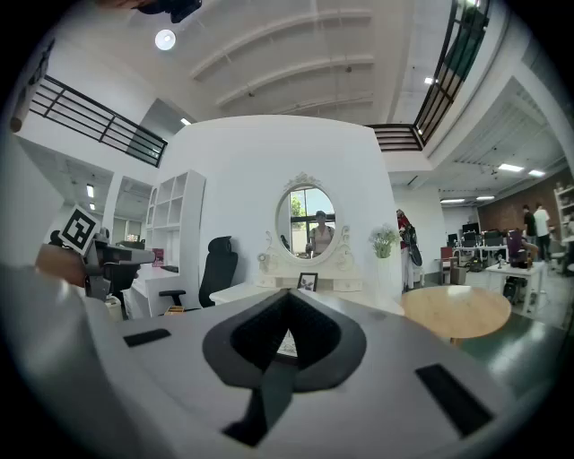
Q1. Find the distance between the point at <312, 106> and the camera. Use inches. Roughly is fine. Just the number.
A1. 137

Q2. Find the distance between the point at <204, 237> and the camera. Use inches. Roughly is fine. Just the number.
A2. 54

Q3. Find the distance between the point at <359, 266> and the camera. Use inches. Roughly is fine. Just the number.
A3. 34

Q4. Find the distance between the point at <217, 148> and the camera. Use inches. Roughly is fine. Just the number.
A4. 62

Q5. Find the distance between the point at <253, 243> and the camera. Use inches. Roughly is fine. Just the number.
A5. 46

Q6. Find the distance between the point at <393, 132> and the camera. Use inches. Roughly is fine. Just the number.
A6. 91

